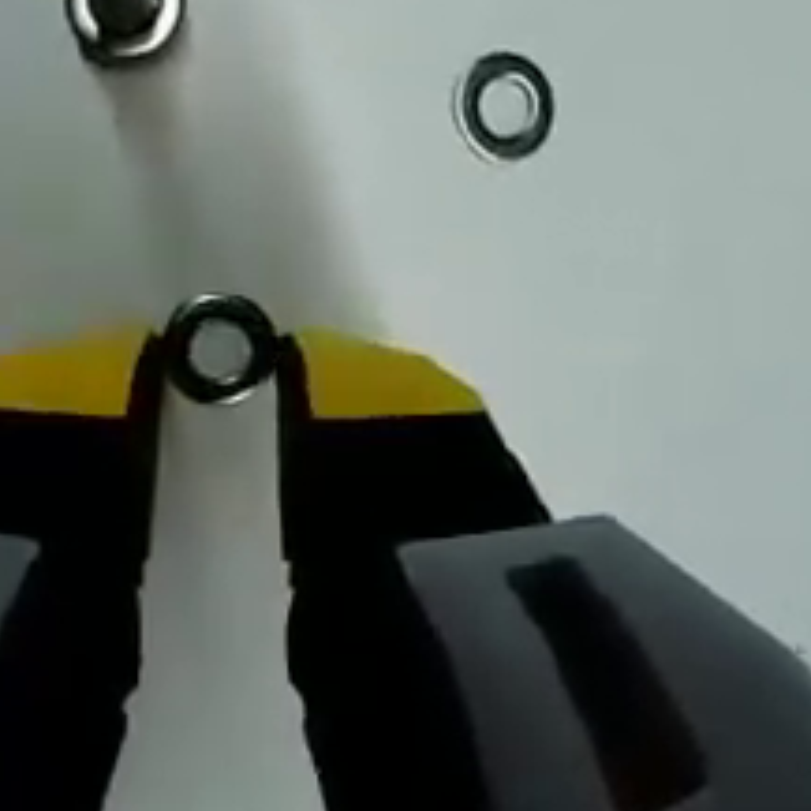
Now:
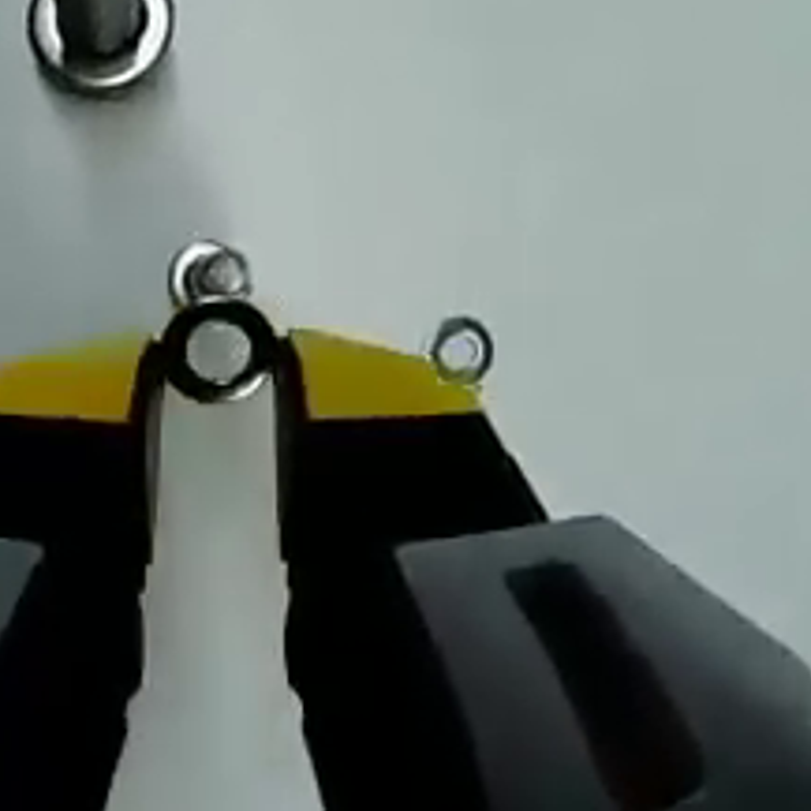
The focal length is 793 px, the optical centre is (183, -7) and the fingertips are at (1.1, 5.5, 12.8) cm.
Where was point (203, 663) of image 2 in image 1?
[205, 656]
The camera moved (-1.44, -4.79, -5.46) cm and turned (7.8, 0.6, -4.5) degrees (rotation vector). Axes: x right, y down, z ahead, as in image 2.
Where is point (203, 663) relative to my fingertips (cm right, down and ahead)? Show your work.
Match in image 1: (205, 656)
Lens distortion: too large to triangulate
Depth ~ 14.6 cm
Right of the camera ~ 0.5 cm
Down from the camera ~ 16.9 cm
Offset = (right, down, depth) - fingertips = (0.5, 16.9, 14.6) - (1.1, 5.5, 12.8) = (-0.6, 11.4, 1.8) cm
Is that point where the fingertips would close? no
